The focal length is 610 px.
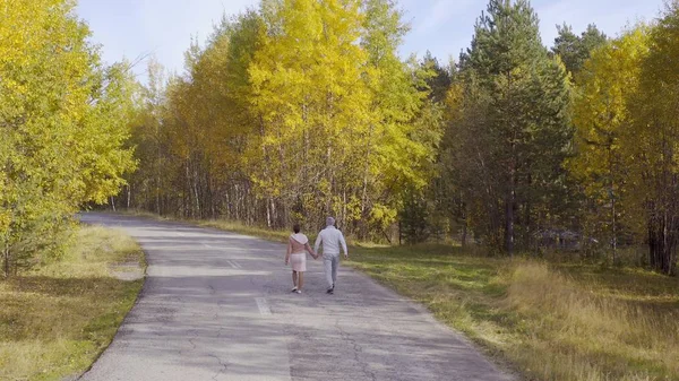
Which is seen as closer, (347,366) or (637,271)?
(347,366)

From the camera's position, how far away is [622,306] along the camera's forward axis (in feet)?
51.9

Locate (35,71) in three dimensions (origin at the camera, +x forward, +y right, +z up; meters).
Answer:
(15.95, -7.98, 3.12)

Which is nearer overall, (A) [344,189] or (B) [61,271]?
(B) [61,271]

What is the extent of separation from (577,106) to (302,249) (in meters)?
19.8

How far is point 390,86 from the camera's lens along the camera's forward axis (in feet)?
96.3

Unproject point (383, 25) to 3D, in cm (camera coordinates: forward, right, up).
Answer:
(2942, 211, 800)

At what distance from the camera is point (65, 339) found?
380 inches

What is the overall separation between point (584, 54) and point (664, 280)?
124 feet

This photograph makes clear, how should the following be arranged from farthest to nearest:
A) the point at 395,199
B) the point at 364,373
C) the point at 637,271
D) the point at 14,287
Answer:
1. the point at 395,199
2. the point at 637,271
3. the point at 14,287
4. the point at 364,373

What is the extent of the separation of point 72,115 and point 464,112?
16882 mm

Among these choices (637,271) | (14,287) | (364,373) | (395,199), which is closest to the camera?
(364,373)

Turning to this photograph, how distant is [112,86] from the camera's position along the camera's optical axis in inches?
1112

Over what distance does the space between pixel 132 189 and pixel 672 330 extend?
69.0 m

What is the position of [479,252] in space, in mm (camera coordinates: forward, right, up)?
(28953, 6660, -2966)

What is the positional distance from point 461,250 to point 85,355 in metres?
23.6

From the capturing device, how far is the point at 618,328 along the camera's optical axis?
12.7 meters

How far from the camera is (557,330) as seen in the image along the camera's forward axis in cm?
1138

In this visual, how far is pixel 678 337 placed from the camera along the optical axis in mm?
13031

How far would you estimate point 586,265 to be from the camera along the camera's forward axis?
92.8ft

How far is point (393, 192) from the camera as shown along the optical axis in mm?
33750

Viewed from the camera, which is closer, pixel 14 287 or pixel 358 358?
pixel 358 358

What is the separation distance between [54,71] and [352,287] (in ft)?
35.2
